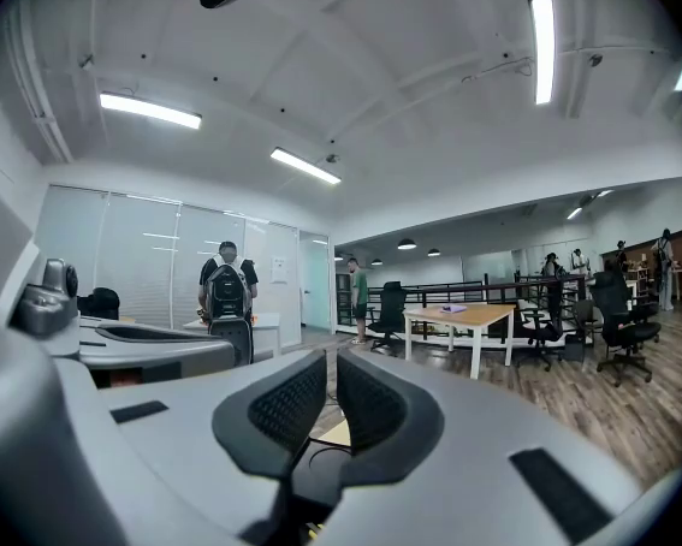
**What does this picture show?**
It shows a wide, fisheye view of an office-like room with people, tables and black chairs, seen from behind a grey gripper with black fingers.

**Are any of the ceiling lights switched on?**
Yes, several are on.

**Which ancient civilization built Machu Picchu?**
The Inca built Machu Picchu in the 15th century.

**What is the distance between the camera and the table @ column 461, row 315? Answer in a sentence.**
The camera sees the table @ column 461, row 315 at a depth of 1.74 metres.

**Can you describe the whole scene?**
A grey gripper with black textured fingers fills the foreground of a curved, wide-angle view. Behind it is a room with a wood-look floor, glass panels on the left, a light wooden table and several black office chairs. A few people are standing around the room, and long bright lights hang on the pale ceiling.

